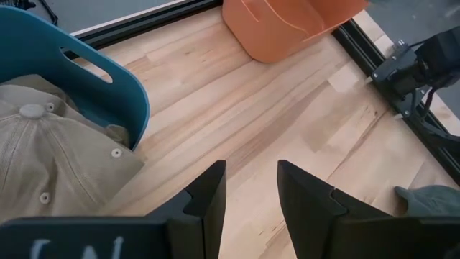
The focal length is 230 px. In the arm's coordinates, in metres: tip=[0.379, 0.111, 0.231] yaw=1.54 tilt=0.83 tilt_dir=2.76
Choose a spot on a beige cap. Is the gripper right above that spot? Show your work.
Beige cap: at (50, 144)
Spot straight below the gripper: (178, 213)
Error right in the image ~ -0.125 m
Error up in the image ~ 0.041 m
Image right, in the arm's axes = (cos(yaw), sin(yaw)) = (cos(1.54), sin(1.54)) = (0.031, 1.000)
Image up, in the arm's axes = (-sin(yaw), cos(yaw)) = (-1.000, 0.031)
Move = error right * image right + error up * image up = -0.125 * (0.031, 1.000) + 0.041 * (-1.000, 0.031) = (-0.045, -0.124) m
Target = tip + move = (0.379, 0.111) + (-0.045, -0.124) = (0.334, -0.013) m
Distance to move = sqrt((-0.045)**2 + (-0.124)**2) = 0.132 m
Lined up (within 0.02 m)? 0.132 >= 0.02, so no
